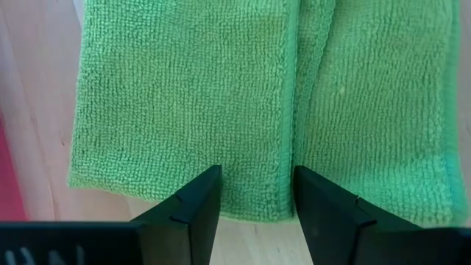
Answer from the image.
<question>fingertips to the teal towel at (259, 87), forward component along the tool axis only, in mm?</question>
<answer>Looks like 13 millimeters.</answer>
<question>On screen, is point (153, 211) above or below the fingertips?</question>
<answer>Point (153, 211) appears below the fingertips in the frame.</answer>
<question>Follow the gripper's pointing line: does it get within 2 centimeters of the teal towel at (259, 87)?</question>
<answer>no</answer>
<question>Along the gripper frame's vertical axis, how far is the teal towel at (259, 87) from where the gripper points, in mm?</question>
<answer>You'd move 39 millimeters up.</answer>
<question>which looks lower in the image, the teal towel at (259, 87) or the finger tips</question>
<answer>The finger tips are lower in the image.</answer>
